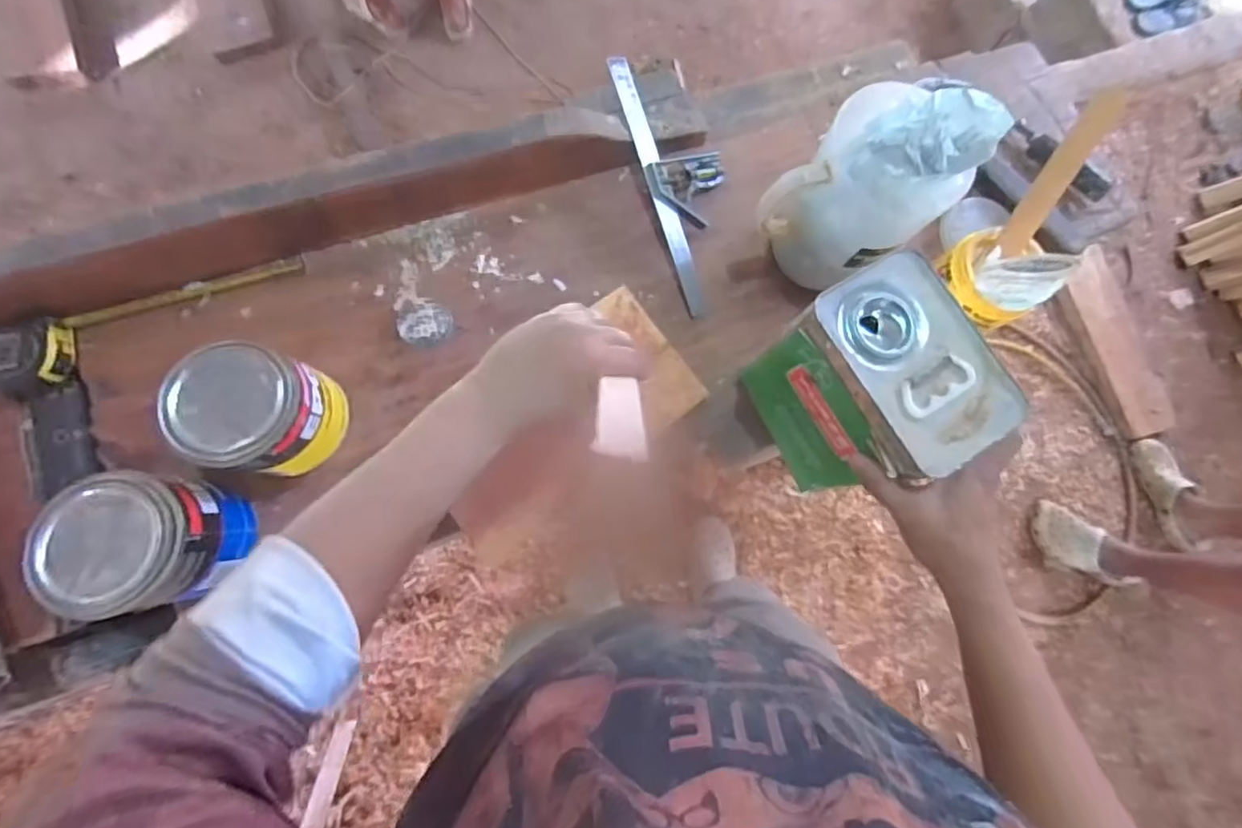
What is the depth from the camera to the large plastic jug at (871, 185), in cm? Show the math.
Edge pixels: (961, 84), (790, 281)
Real size across the view ≈ 24.7 cm
Size in pixels = √((961 − 790)² + (281 − 84)²) = 261 px
Focal length ≈ 630 px
Distance = focal length × real size / size in pixels = 630 × 24.7 / 261 = 59.6 cm
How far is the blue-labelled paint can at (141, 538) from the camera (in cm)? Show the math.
Edge pixels: (22, 565), (255, 511)
Real size across the view ≈ 19.2 cm
Size in pixels = √((255 − 22)² + (565 − 511)²) = 239 px
Distance = focal length × real size / size in pixels = 630 × 19.2 / 239 = 50.6 cm
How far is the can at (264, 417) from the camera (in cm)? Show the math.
Edge pixels: (155, 411), (350, 411)
Real size across the view ≈ 17.0 cm
Size in pixels = 350 − 155 = 195 px
Distance = focal length × real size / size in pixels = 630 × 17.0 / 195 = 54.9 cm
